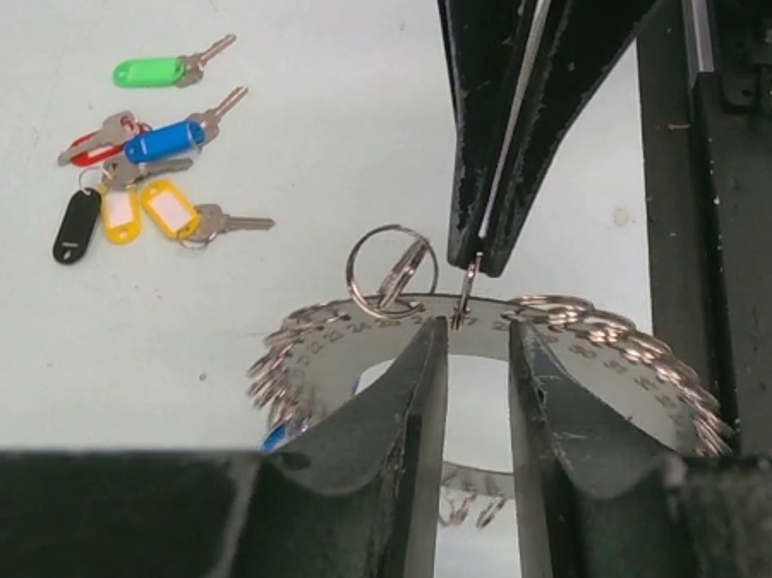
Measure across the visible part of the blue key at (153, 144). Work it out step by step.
Actual span ≈ 5.0 cm
Endpoints: (124, 154), (202, 130)
Span in pixels = √((202 − 124)² + (154 − 130)²) = 82 px
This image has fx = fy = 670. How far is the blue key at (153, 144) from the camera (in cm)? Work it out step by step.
Depth = focal length × actual span ÷ span in pixels = 670 × 5.0 ÷ 82 = 40.9 cm
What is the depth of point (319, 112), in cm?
43.9
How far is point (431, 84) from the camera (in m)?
0.448
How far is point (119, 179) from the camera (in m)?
0.413
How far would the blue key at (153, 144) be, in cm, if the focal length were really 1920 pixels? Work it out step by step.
Depth = focal length × actual span ÷ span in pixels = 1920 × 5.0 ÷ 82 = 117.1 cm
